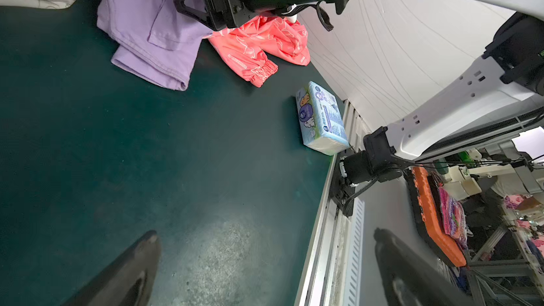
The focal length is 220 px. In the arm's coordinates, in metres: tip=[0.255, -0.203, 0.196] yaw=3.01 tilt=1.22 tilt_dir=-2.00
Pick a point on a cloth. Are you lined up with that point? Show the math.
Cloth: pixel (158, 36)
Spot straight below the gripper: (138, 277)
Gap right in the image ≈ -0.068 m (measured in the arm's xy plane; from this camera angle, the point appears right of the landing spot)
Gap up in the image ≈ 0.251 m
Image right, in the arm's axes = (cos(yaw), sin(yaw)) = (cos(3.01), sin(3.01)) = (-0.991, 0.131)
Image up, in the arm's axes = (-sin(yaw), cos(yaw)) = (-0.131, -0.991)
Move = gap right * image right + gap up * image up = -0.068 * (-0.991, 0.131) + 0.251 * (-0.131, -0.991) = (0.035, -0.258) m
Goal = tip + move = (0.255, -0.203) + (0.035, -0.258) = (0.290, -0.461) m
Length of the move = sqrt(0.035^2 + (-0.258)^2) = 0.260 m
Lined up (within 0.02 m)? 0.260 >= 0.02, so no
